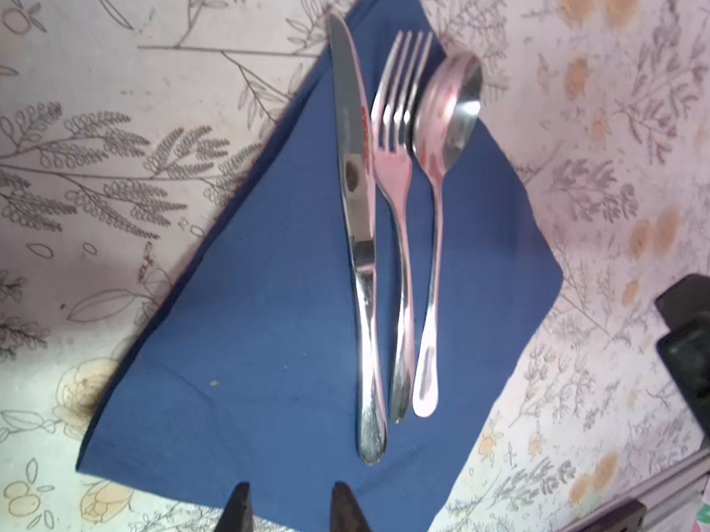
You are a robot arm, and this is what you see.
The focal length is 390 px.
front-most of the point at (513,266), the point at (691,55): the point at (513,266)
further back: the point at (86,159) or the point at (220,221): the point at (220,221)
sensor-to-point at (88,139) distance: 107 millimetres
